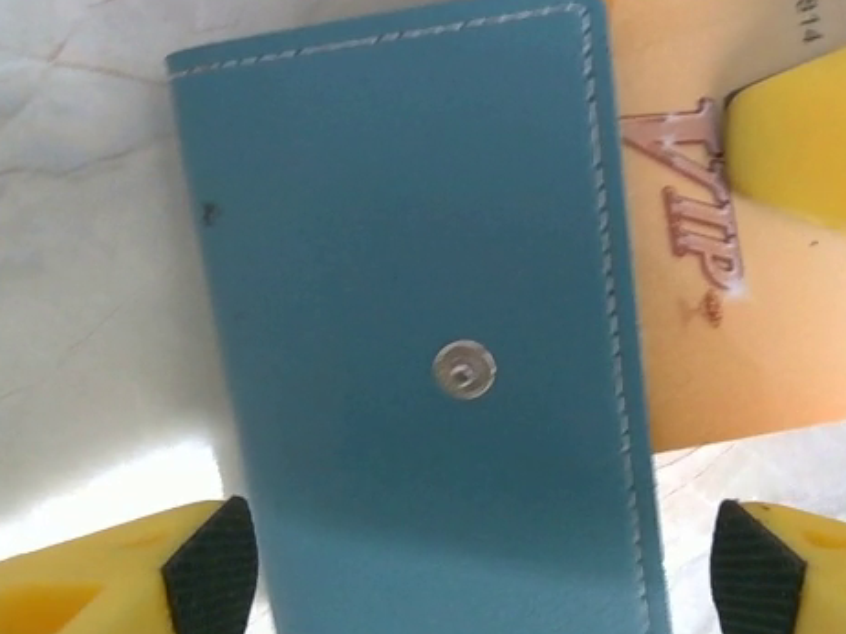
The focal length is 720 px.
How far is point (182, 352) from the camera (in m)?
0.13
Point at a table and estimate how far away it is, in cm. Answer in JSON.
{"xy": [50, 154], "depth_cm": 11.2}
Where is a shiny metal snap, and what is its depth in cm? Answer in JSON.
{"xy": [462, 371], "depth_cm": 9.3}
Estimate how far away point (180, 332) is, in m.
0.12
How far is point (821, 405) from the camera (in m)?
0.11
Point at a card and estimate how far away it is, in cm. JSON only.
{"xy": [709, 8], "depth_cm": 10.2}
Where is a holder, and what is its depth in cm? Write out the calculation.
Location: (423, 358)
Opposite edges: (230, 386), (636, 328)
Size in pixels = √((636 - 230)² + (386 - 328)²) = 410 px
Actual size ≈ 5.5 cm
Distance = focal length · actual size / size in pixels = 720 · 5.5 / 410 = 9.7 cm
